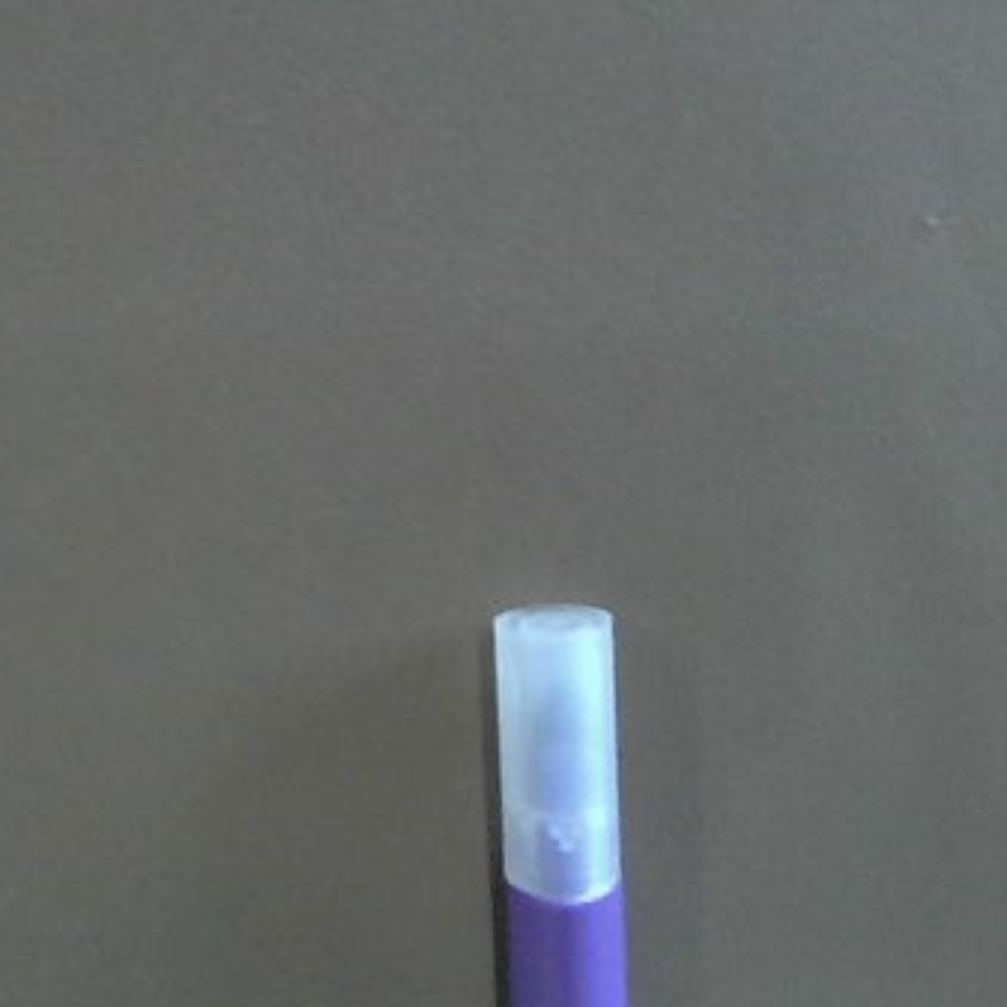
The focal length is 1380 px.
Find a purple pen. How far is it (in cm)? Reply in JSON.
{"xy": [554, 646], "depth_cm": 17.9}
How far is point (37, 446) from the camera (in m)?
0.184
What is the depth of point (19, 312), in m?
0.182
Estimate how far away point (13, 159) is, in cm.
18.0
